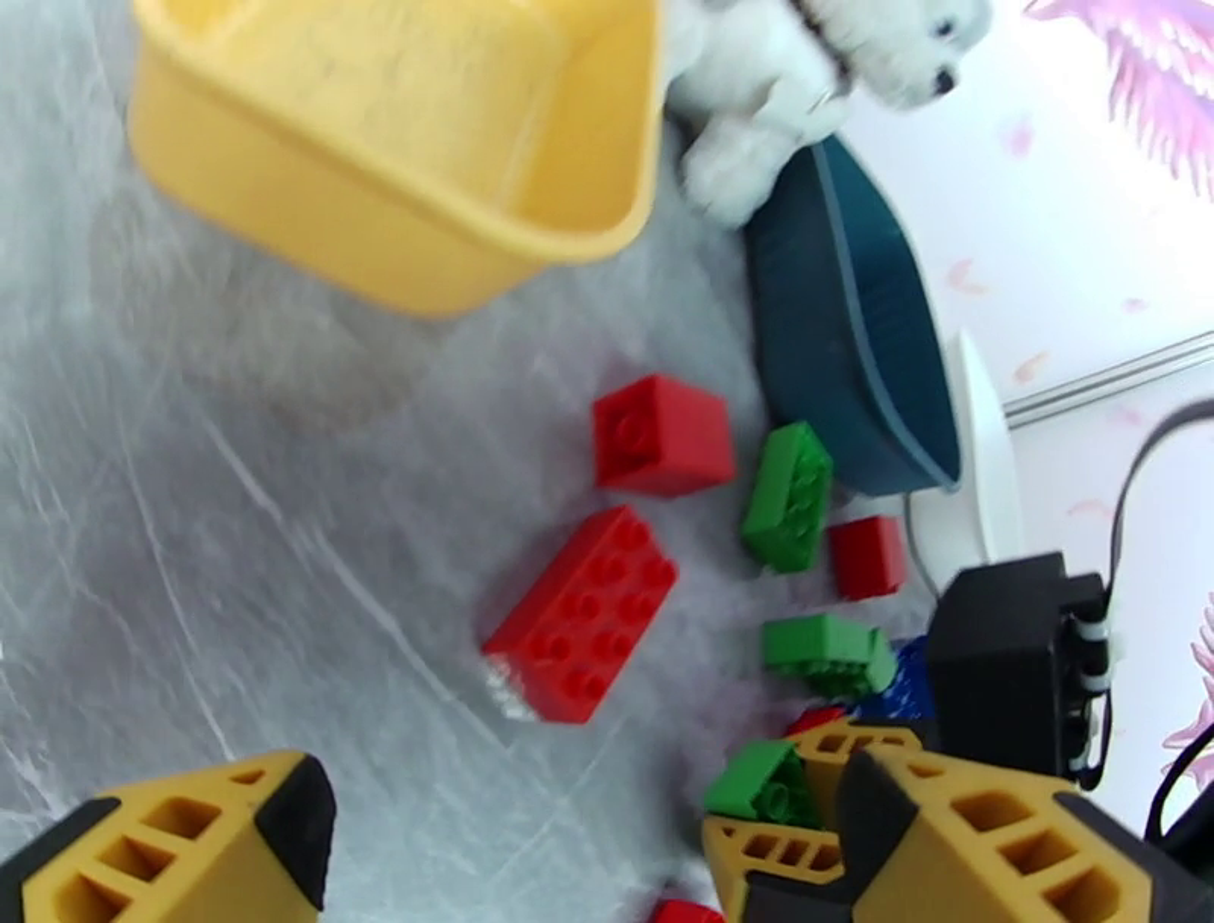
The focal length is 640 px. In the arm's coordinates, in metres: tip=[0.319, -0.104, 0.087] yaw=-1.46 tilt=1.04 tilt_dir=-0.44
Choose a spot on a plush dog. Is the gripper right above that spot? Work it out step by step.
Plush dog: at (761, 72)
Spot straight below the gripper: (385, 744)
Error right in the picture ≈ 0.102 m
Error up in the picture ≈ 0.277 m
Picture right, in the arm's axes = (cos(yaw), sin(yaw)) = (cos(-1.46), sin(-1.46)) = (0.111, -0.994)
Picture up, in the arm's axes = (-sin(yaw), cos(yaw)) = (0.994, 0.111)
Move = error right × picture right + error up × picture up = 0.102 × (0.111, -0.994) + 0.277 × (0.994, 0.111) = (0.287, -0.071) m
New position = tip + move = (0.319, -0.104) + (0.287, -0.071) = (0.606, -0.175) m
Distance to move = √(0.287² + (-0.071)²) = 0.296 m
Lined up (within 0.02 m)? 0.296 ≥ 0.02, so no
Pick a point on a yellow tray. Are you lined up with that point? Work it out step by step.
Yellow tray: at (410, 129)
Spot straight below the gripper: (385, 744)
Error right in the picture ≈ -0.021 m, after correcting for the viewing angle (in raw pixels, the point is right of the landing spot)
Error up in the picture ≈ 0.200 m
Picture right, in the arm's axes = (cos(yaw), sin(yaw)) = (cos(-1.46), sin(-1.46)) = (0.111, -0.994)
Picture up, in the arm's axes = (-sin(yaw), cos(yaw)) = (0.994, 0.111)
Move = error right × picture right + error up × picture up = -0.021 × (0.111, -0.994) + 0.200 × (0.994, 0.111) = (0.196, 0.043) m
New position = tip + move = (0.319, -0.104) + (0.196, 0.043) = (0.515, -0.061) m
Distance to move = √(0.196² + 0.043²) = 0.201 m
Lined up (within 0.02 m)? 0.201 ≥ 0.02, so no
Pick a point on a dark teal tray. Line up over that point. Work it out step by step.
Dark teal tray: at (849, 343)
Spot straight below the gripper: (385, 744)
Error right in the picture ≈ 0.171 m
Error up in the picture ≈ 0.161 m
Picture right, in the arm's axes = (cos(yaw), sin(yaw)) = (cos(-1.46), sin(-1.46)) = (0.111, -0.994)
Picture up, in the arm's axes = (-sin(yaw), cos(yaw)) = (0.994, 0.111)
Move = error right × picture right + error up × picture up = 0.171 × (0.111, -0.994) + 0.161 × (0.994, 0.111) = (0.179, -0.152) m
New position = tip + move = (0.319, -0.104) + (0.179, -0.152) = (0.498, -0.256) m
Distance to move = √(0.179² + (-0.152)²) = 0.235 m
Lined up already (within 0.02 m)? 0.235 ≥ 0.02, so no
